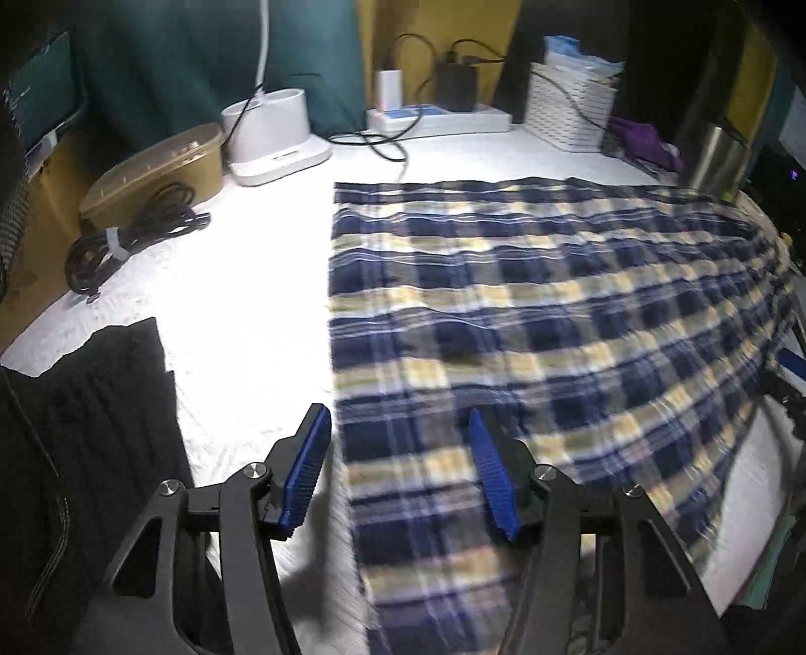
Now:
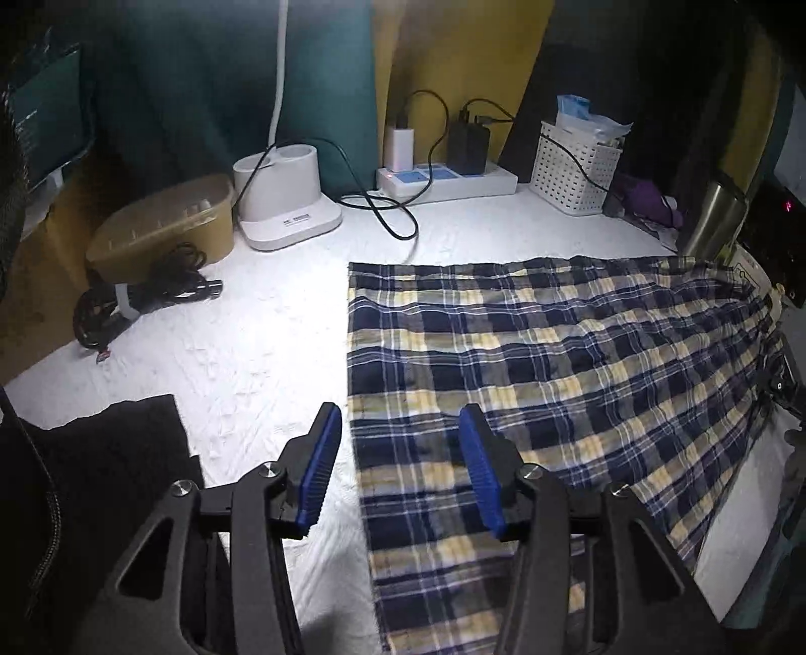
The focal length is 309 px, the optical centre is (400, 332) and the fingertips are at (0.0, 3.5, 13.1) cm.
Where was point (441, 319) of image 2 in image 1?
[428, 225]
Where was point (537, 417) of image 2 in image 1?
[532, 317]
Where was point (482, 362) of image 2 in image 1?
[471, 262]
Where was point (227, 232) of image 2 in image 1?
[216, 170]
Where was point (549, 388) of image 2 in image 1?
[544, 289]
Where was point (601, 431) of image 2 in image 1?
[609, 338]
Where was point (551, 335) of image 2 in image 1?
[546, 242]
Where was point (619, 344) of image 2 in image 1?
[621, 256]
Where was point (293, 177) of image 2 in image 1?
[281, 117]
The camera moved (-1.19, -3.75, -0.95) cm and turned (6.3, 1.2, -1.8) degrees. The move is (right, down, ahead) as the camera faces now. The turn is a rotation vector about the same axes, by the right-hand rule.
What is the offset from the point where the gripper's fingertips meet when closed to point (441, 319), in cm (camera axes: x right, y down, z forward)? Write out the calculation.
In image 1: (428, 225)
Lens distortion: too large to triangulate
Estimated depth ~ 20.2 cm
Right of the camera = (x - centre x) * depth / focal length = (441 - 400) * 20.2 / 309 = 2.7 cm
Down from the camera = (y - centre y) * depth / focal length = (319 - 332) * 20.2 / 309 = -0.8 cm
Offset = (right, down, depth) - fingertips = (2.7, -0.8, 20.2) - (0.0, 3.5, 13.1) = (2.7, -4.3, 7.1) cm
Between the fingers? no
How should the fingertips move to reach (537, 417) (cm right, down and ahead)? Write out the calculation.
In image 1: (532, 317)
Lens distortion: too large to triangulate
Estimated depth ~ 15.9 cm
Right of the camera ~ 7.8 cm
Down from the camera ~ 4.9 cm
Offset = (right, down, depth) - fingertips = (7.8, 4.9, 15.9) - (0.0, 3.5, 13.1) = (7.8, 1.4, 2.8) cm
Between the fingers? no
